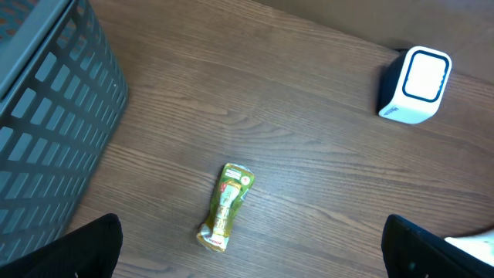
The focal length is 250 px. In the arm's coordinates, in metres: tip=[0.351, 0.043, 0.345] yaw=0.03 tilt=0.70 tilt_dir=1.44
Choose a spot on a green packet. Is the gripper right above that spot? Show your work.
Green packet: pixel (235, 181)
Where the gripper would land: (220, 207)
Gap right in the image ≈ 0.023 m
Gap up in the image ≈ 0.039 m
Image right, in the arm's axes = (cos(yaw), sin(yaw)) = (cos(0.03), sin(0.03)) = (1.000, 0.030)
Image up, in the arm's axes = (-sin(yaw), cos(yaw)) = (-0.030, 1.000)
Move = gap right * image right + gap up * image up = 0.023 * (1.000, 0.030) + 0.039 * (-0.030, 1.000) = (0.022, 0.040) m
Goal = tip + move = (0.351, 0.043) + (0.022, 0.040) = (0.373, 0.083) m
Length of the move = sqrt(0.022^2 + 0.040^2) = 0.046 m
Lined up (within 0.02 m)? 0.046 >= 0.02, so no
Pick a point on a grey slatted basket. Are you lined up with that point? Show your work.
Grey slatted basket: pixel (64, 89)
Where the gripper would land: (220, 207)
Gap right in the image ≈ -0.167 m
Gap up in the image ≈ 0.119 m
Image right, in the arm's axes = (cos(yaw), sin(yaw)) = (cos(0.03), sin(0.03)) = (1.000, 0.030)
Image up, in the arm's axes = (-sin(yaw), cos(yaw)) = (-0.030, 1.000)
Move = gap right * image right + gap up * image up = -0.167 * (1.000, 0.030) + 0.119 * (-0.030, 1.000) = (-0.171, 0.114) m
Goal = tip + move = (0.351, 0.043) + (-0.171, 0.114) = (0.180, 0.157) m
Length of the move = sqrt((-0.171)^2 + 0.114^2) = 0.206 m
Lined up (within 0.02 m)? 0.206 >= 0.02, so no
